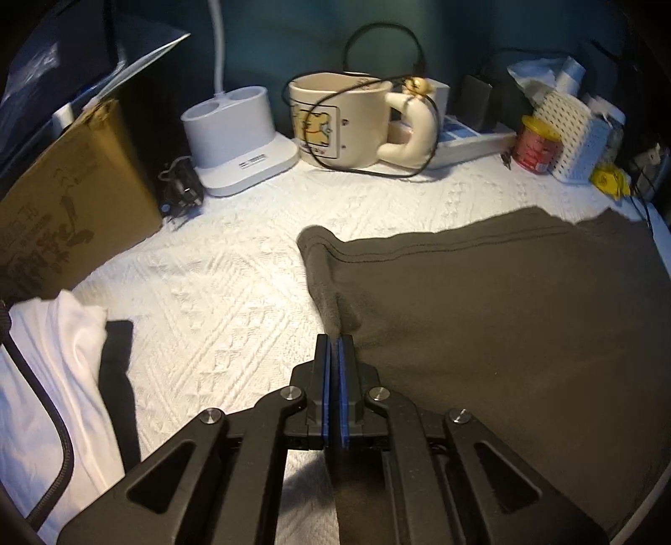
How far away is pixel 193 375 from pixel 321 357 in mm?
85

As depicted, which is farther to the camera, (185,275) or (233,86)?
(233,86)

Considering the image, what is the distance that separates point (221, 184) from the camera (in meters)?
0.208

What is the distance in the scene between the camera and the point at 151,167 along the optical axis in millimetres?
193

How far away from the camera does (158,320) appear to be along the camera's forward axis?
145mm

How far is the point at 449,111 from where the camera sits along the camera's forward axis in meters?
0.246

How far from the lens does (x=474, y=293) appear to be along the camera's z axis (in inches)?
5.55

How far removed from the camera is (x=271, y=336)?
0.141 metres

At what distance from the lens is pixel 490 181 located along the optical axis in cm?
22.0

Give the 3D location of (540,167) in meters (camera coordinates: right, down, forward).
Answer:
(0.260, -0.140, 0.224)

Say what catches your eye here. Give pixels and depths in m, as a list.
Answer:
- white quilted cover (218,294): 0.157 m
- brown cloth (503,327): 0.127 m

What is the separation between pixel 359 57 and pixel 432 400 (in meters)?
0.311

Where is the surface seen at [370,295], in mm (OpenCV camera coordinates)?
(20, 10, 143)

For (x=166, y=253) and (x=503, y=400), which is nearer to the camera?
(x=503, y=400)

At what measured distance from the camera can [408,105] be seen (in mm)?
172

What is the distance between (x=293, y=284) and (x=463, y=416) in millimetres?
122

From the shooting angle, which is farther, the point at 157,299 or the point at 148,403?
the point at 157,299

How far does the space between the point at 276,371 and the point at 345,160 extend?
18.7cm
